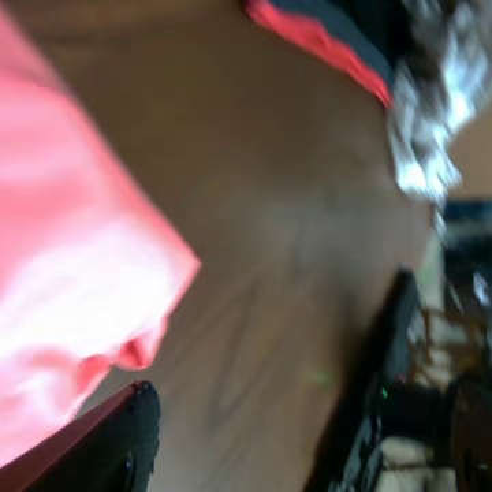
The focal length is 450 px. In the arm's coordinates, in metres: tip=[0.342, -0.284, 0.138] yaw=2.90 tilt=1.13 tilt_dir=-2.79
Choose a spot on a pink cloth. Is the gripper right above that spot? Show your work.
Pink cloth: at (26, 264)
Spot straight below the gripper: (14, 356)
Offset right in the image: about 0.000 m
Offset up in the image: about 0.031 m
Image right, in the arm's axes = (cos(yaw), sin(yaw)) = (cos(2.90), sin(2.90)) = (-0.971, 0.239)
Image up, in the arm's axes = (-sin(yaw), cos(yaw)) = (-0.239, -0.971)
Move = offset right * image right + offset up * image up = 0.000 * (-0.971, 0.239) + 0.031 * (-0.239, -0.971) = (-0.007, -0.030) m
New position = tip + move = (0.342, -0.284) + (-0.007, -0.030) = (0.335, -0.314) m
Length of the move = sqrt((-0.007)^2 + (-0.030)^2) = 0.031 m
Lined up (within 0.02 m)? 0.031 >= 0.02, so no
